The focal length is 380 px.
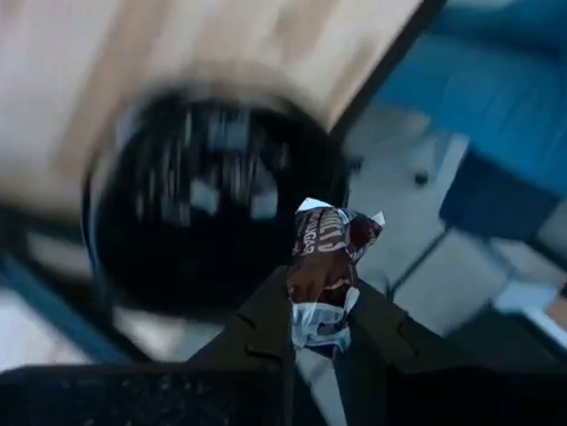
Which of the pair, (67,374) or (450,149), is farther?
(450,149)

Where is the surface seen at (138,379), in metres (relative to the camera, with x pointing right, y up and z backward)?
(-0.013, -0.015, -0.035)

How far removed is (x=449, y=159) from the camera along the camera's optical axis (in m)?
1.715

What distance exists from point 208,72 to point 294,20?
73 millimetres

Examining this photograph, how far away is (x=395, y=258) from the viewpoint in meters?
1.997

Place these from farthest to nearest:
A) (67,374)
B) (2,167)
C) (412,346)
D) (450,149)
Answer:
1. (450,149)
2. (2,167)
3. (412,346)
4. (67,374)

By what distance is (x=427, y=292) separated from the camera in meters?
2.356

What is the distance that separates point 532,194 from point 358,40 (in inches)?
38.12

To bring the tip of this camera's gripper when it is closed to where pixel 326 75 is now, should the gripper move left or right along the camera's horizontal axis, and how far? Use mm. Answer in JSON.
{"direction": "right", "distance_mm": 27}

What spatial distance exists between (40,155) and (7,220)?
4.9 centimetres

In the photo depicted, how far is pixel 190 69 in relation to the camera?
0.872 ft

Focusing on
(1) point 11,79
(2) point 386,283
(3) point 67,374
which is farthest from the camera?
(2) point 386,283

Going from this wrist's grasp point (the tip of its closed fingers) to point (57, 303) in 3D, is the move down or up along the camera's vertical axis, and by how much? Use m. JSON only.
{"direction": "down", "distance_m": 0.031}

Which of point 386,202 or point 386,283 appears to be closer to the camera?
point 386,202

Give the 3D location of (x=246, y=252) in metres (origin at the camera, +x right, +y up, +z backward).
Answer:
(-0.025, -0.027, -0.256)

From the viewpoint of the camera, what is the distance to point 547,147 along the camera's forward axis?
66.6 cm

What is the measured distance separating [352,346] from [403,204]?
1.765 metres

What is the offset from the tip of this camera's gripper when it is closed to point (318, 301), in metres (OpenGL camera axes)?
(-0.001, 0.001, 0.027)

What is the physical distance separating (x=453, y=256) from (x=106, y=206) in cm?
231.4

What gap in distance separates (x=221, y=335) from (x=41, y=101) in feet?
0.793

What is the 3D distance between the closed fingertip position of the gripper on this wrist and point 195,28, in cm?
21.2

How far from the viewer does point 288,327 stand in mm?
71

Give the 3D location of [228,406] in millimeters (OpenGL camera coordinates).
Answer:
(-5, -18, -36)

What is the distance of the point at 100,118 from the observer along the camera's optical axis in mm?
259

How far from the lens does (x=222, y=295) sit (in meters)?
0.246

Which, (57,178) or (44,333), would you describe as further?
(44,333)

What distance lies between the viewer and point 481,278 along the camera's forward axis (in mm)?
2522
